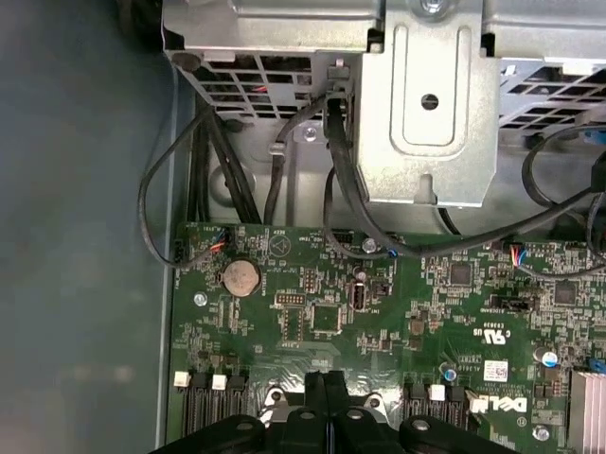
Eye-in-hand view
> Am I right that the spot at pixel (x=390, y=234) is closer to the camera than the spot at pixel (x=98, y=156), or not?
no
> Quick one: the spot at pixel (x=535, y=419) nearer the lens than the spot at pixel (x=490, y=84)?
no
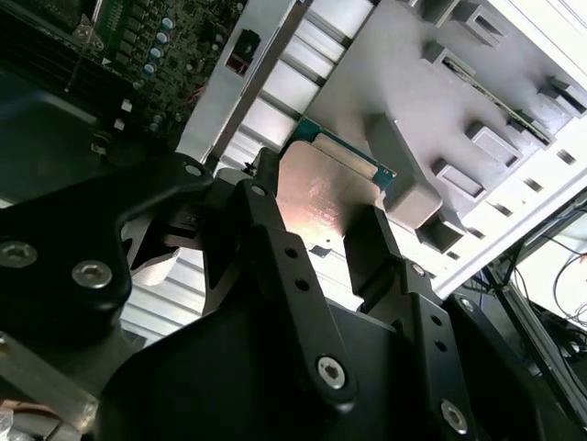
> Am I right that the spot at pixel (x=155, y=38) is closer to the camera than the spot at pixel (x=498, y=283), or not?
yes
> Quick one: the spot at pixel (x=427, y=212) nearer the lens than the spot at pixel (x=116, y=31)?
yes
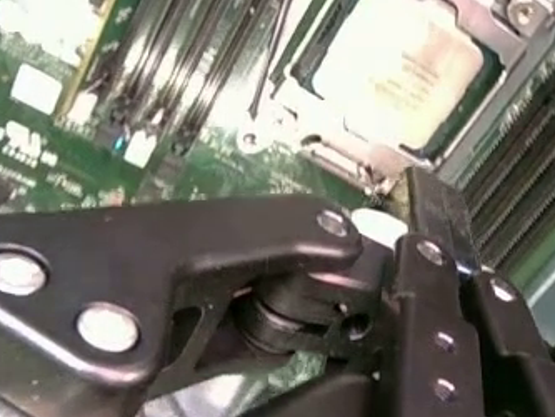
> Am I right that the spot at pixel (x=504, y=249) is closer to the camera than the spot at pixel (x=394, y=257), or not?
no
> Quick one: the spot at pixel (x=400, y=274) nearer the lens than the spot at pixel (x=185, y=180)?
yes
